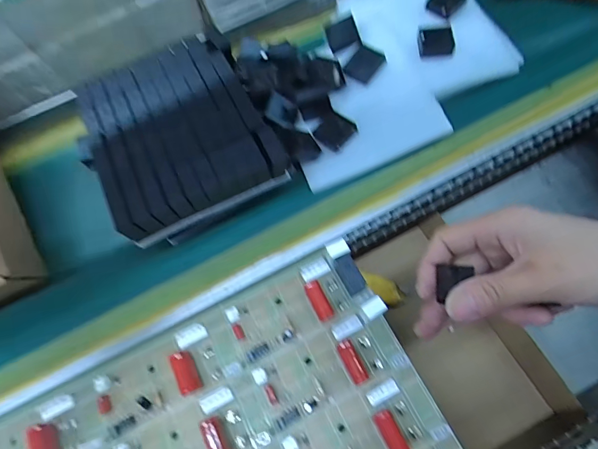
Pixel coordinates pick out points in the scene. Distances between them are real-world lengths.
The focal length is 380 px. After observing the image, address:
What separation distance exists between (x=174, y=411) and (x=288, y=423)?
75 millimetres

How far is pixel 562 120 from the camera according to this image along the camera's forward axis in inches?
12.30

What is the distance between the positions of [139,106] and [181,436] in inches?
8.60

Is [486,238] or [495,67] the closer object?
[486,238]

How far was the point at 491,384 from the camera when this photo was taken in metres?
0.348

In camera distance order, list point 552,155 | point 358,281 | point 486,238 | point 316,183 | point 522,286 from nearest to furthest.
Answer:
point 522,286, point 486,238, point 358,281, point 316,183, point 552,155

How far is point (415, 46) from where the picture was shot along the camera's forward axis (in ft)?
1.009

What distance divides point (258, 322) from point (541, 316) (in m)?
0.175

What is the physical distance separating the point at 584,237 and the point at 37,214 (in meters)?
0.366

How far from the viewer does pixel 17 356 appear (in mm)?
260

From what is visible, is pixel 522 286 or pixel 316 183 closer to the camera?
pixel 522 286

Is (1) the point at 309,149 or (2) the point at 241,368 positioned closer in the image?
(2) the point at 241,368

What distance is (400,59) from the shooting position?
0.304 meters

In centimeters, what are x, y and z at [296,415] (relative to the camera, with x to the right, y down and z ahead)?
(-0.2, 12.2, 24.4)

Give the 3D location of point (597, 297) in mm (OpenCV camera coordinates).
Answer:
(159, 39, 205)

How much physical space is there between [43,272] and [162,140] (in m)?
0.138

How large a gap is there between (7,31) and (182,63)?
0.630 feet

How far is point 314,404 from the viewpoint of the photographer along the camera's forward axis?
24.6cm

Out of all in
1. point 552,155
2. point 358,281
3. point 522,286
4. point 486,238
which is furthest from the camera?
point 552,155

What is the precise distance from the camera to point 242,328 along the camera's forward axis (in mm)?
266

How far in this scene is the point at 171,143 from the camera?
24.3 cm

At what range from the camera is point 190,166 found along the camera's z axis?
23.7 centimetres

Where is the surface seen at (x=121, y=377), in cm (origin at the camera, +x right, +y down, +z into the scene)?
(-12.1, 10.4, 26.1)
